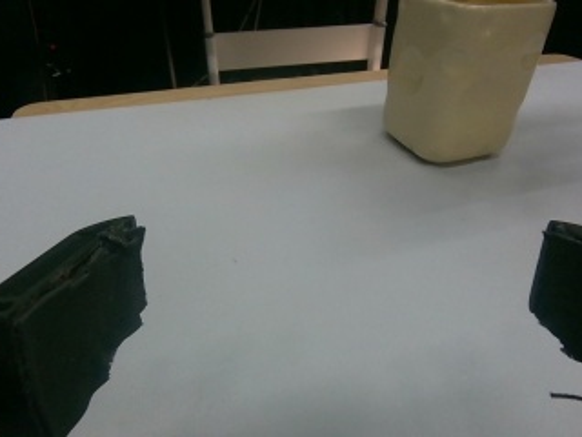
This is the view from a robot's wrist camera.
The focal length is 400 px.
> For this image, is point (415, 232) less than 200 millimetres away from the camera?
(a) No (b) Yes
a
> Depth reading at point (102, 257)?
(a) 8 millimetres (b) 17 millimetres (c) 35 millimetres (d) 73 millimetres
d
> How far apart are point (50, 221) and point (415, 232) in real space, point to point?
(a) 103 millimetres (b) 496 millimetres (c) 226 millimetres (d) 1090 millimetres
c
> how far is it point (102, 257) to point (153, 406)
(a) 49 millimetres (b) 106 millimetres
b
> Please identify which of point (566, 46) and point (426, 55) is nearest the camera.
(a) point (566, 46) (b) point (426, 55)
b
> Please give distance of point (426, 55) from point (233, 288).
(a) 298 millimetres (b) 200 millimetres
b
